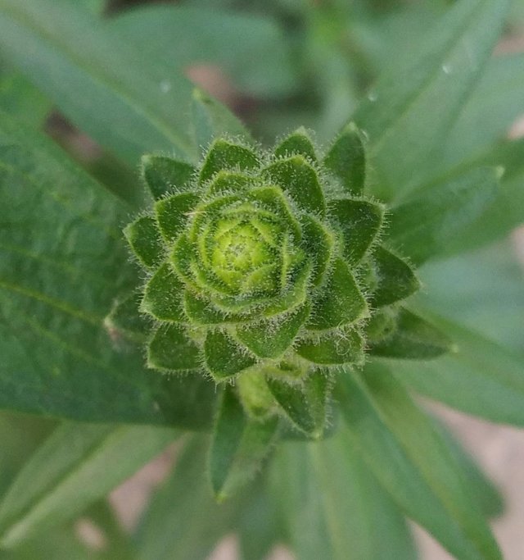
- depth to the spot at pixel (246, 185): 114 mm
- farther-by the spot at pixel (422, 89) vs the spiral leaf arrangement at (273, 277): 40 mm
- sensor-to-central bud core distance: 110 mm
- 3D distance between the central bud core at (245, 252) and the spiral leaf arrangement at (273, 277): 4 mm
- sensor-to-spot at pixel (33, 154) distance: 139 mm
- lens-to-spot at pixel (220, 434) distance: 134 mm
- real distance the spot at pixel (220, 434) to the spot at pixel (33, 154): 46 mm
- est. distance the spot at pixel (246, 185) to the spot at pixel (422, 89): 49 mm
